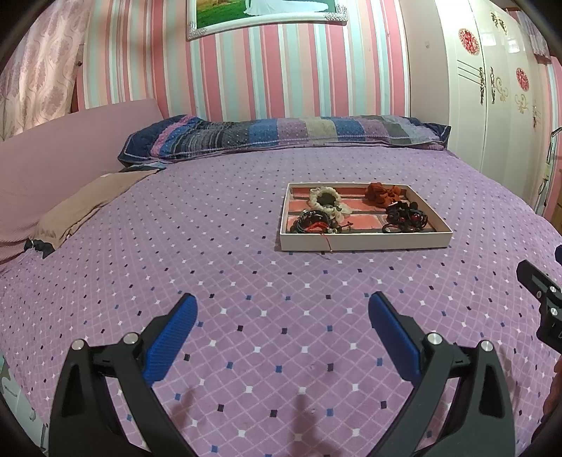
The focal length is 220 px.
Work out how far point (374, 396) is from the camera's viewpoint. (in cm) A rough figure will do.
It's roughly 15 cm from the lens.
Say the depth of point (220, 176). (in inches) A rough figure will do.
31 in, roughly.
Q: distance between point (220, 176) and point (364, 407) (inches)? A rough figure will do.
That's roughly 32 in.
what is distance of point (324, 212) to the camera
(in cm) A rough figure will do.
It's about 42 cm away.
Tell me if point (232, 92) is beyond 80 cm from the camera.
Yes.
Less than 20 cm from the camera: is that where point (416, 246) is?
No.
